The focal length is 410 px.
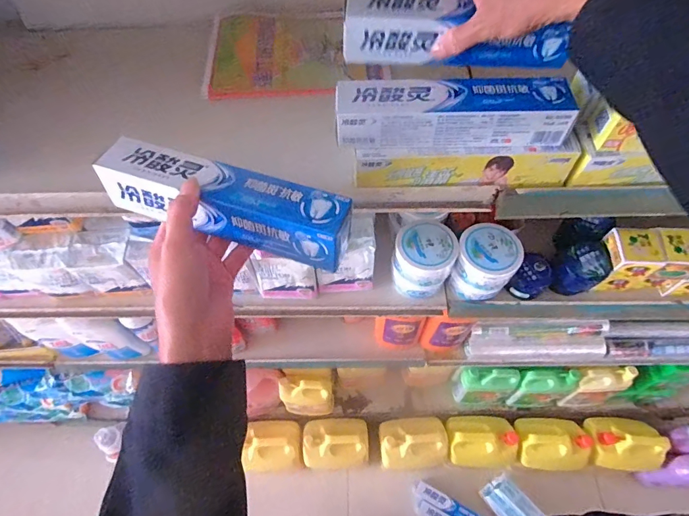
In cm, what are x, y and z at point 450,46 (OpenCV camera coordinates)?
(10.2, -20.5, 39.5)

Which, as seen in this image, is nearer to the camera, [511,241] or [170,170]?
[170,170]

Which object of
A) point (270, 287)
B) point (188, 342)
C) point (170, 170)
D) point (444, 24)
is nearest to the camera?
point (188, 342)

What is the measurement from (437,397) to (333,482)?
0.455 meters

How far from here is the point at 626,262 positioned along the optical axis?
2.004 ft

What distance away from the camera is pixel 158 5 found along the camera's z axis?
27.65 inches

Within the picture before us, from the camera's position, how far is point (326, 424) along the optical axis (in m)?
1.190

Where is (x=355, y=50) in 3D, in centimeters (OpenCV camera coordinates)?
(1.1, -21.5, 42.2)

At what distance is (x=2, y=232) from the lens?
624mm

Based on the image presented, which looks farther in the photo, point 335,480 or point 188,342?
point 335,480

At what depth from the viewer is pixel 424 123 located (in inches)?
15.39

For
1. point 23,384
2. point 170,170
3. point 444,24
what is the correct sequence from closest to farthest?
point 170,170, point 444,24, point 23,384

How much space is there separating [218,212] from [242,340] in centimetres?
65.7

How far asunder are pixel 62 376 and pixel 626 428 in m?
1.586

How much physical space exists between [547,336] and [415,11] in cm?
74.5

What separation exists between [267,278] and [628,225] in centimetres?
57.0

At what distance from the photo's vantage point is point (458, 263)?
64.5 centimetres

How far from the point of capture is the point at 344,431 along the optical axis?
1170 mm

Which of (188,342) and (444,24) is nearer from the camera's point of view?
(188,342)

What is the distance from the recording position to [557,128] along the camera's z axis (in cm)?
39.2

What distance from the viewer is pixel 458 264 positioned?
25.39 inches

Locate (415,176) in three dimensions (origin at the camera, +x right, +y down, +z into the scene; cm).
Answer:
(7.6, -8.6, 43.1)

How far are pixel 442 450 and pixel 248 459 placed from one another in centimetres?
54.5
